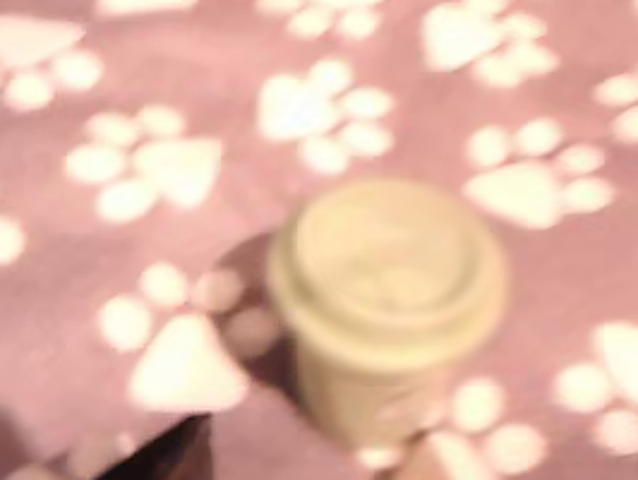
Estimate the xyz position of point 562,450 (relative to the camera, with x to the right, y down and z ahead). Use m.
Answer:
(0.043, 0.037, 0.189)

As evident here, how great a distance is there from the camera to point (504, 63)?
25.1 centimetres

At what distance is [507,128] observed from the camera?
0.782 ft

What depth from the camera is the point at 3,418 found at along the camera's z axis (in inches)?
7.42

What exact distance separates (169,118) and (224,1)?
42 mm

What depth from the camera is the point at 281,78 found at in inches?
9.63

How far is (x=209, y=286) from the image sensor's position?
207mm

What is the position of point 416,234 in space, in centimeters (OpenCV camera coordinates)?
(1.5, -0.1, 16.6)

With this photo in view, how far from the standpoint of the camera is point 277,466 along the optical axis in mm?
185

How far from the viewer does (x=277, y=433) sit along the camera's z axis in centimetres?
18.9

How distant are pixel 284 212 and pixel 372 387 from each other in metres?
0.064

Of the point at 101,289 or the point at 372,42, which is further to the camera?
the point at 372,42

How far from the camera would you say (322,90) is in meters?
0.243

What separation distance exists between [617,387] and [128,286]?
0.093 meters

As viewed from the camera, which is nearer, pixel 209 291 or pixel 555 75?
pixel 209 291

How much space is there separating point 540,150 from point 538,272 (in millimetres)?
34

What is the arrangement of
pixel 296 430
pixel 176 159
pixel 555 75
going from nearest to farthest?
1. pixel 296 430
2. pixel 176 159
3. pixel 555 75

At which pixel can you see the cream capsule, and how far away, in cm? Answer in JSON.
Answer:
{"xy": [387, 294], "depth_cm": 15.8}
